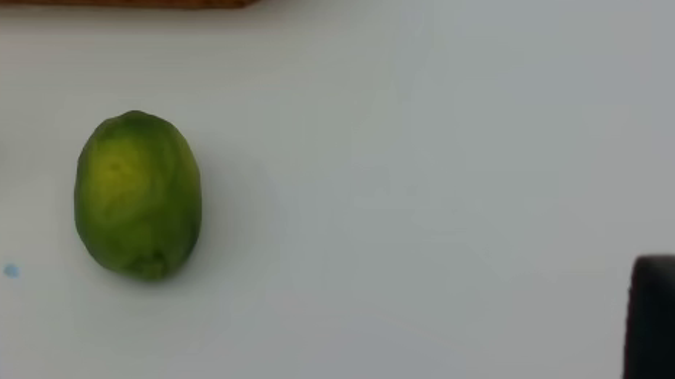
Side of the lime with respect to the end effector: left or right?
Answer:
left
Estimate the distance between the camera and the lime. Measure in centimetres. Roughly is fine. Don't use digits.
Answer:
thirty-eight centimetres
